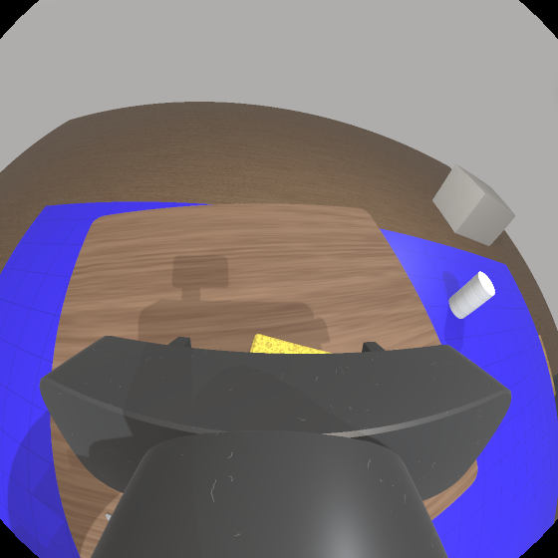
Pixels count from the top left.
Depth estimate for pixel (136,165), please.
=> approximately 1.551m
What distance separates the cylinder near (471,295) from the camera?
=> approximately 0.232m
how far away is pixel (500,312) from the camera in this shot
=> approximately 0.293m
Report the depth value at pixel (111,283).
=> approximately 0.197m
Can you tell how far pixel (135,245) is from the camera?
=> approximately 0.230m
How far away does pixel (213,198) sit from the point where this was shot?
=> approximately 1.406m
